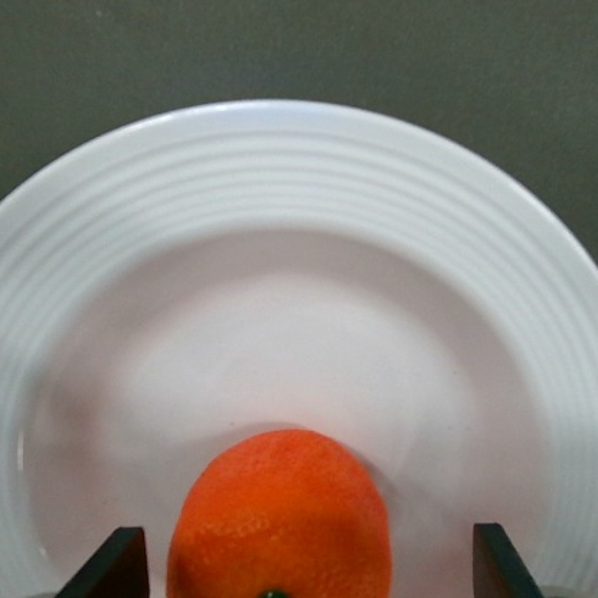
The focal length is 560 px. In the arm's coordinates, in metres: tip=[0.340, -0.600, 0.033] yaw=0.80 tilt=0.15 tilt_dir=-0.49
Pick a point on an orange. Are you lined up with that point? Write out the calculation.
Orange: at (280, 554)
Where the gripper would land: (312, 561)
Gap right in the picture: about -0.007 m
Gap up in the picture: about 0.017 m
Picture right, in the arm's axes = (cos(yaw), sin(yaw)) = (cos(0.80), sin(0.80)) = (0.697, 0.717)
Picture up, in the arm's axes = (-sin(yaw), cos(yaw)) = (-0.717, 0.697)
Move = gap right * picture right + gap up * picture up = -0.007 * (0.697, 0.717) + 0.017 * (-0.717, 0.697) = (-0.017, 0.007) m
Target = tip + move = (0.340, -0.600) + (-0.017, 0.007) = (0.323, -0.593) m
Distance to move = sqrt((-0.017)^2 + 0.007^2) = 0.018 m
Lined up (within 0.02 m)? 0.018 < 0.02, so yes
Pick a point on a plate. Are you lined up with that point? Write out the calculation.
Plate: at (271, 215)
Where the gripper would land: (312, 561)
Gap right in the picture: about -0.007 m
Gap up in the picture: about 0.099 m
Picture right, in the arm's axes = (cos(yaw), sin(yaw)) = (cos(0.80), sin(0.80)) = (0.697, 0.717)
Picture up, in the arm's axes = (-sin(yaw), cos(yaw)) = (-0.717, 0.697)
Move = gap right * picture right + gap up * picture up = -0.007 * (0.697, 0.717) + 0.099 * (-0.717, 0.697) = (-0.076, 0.064) m
Target = tip + move = (0.340, -0.600) + (-0.076, 0.064) = (0.264, -0.536) m
Distance to move = sqrt((-0.076)^2 + 0.064^2) = 0.099 m
Lined up (within 0.02 m)? 0.099 >= 0.02, so no
